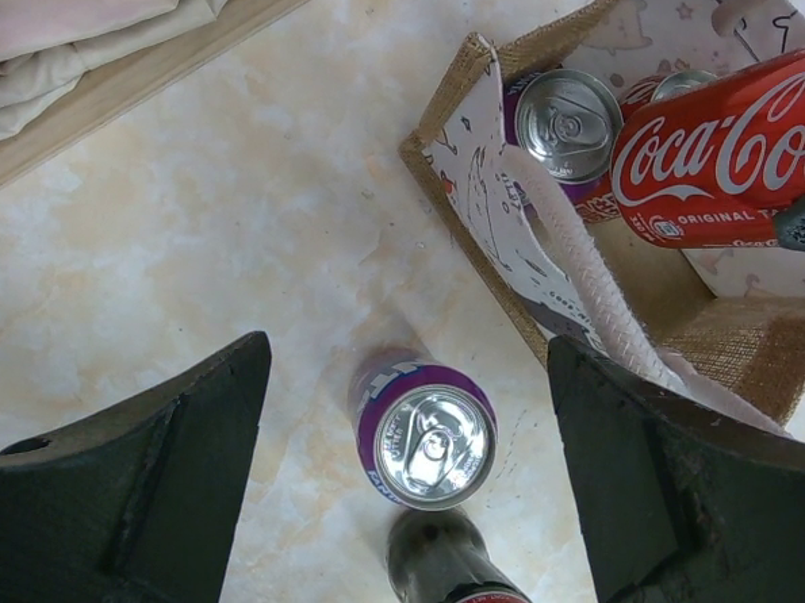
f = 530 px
(1) What's the distance from the claw tips to the red can @ (719, 157)? (Unit: cm) Return JSON.
Solution: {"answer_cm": 12.0}
